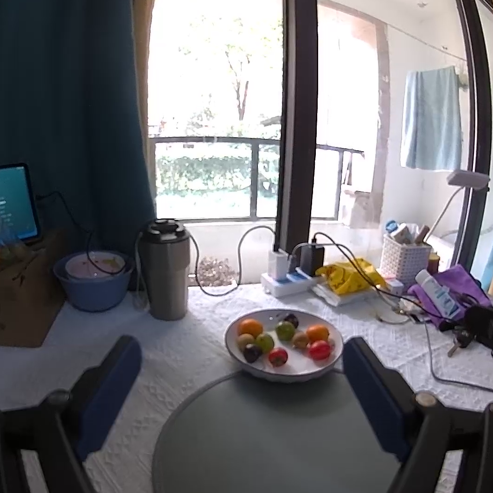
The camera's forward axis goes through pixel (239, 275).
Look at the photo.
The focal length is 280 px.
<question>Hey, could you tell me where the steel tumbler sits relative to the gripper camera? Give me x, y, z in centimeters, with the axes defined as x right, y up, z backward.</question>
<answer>(-11.6, -1.7, -46.0)</answer>
